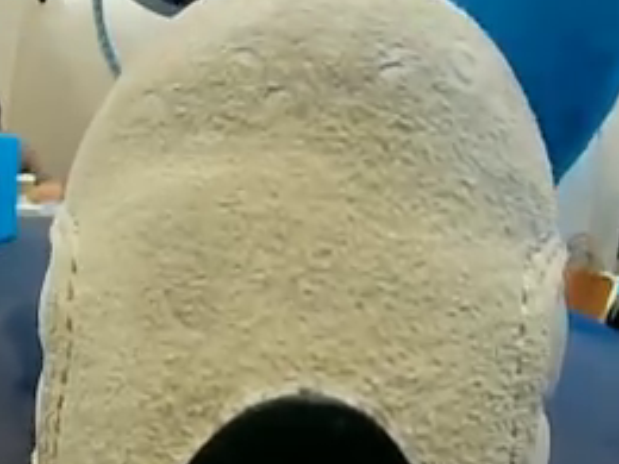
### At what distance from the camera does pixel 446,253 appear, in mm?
About 51 millimeters

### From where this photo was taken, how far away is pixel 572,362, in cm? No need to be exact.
About 30 centimeters

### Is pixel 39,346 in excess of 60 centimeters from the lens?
Nope

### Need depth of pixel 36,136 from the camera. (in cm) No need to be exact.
About 220 centimeters

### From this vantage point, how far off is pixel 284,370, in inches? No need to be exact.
About 2 inches

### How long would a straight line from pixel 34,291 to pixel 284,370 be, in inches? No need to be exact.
About 15 inches

